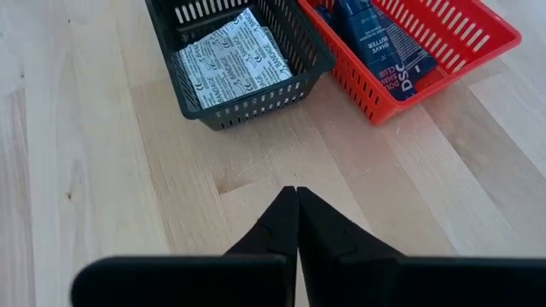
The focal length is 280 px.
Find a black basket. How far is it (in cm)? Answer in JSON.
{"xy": [248, 106], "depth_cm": 20.1}
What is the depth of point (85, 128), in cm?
24.2
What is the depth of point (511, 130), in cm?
22.6
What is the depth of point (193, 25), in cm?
27.8
